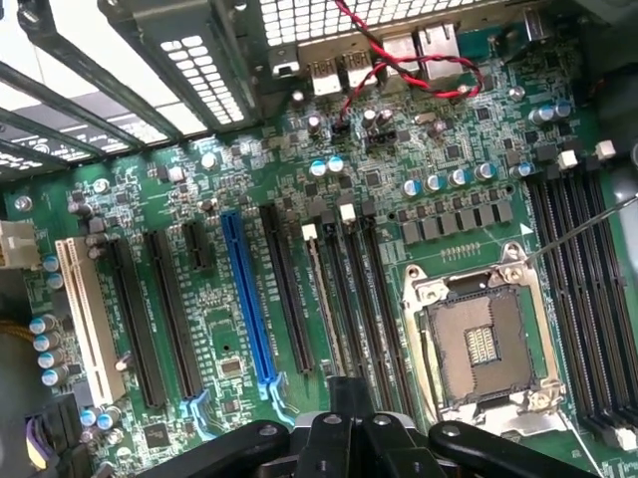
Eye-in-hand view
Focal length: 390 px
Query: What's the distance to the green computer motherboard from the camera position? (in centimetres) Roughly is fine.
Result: 20 centimeters
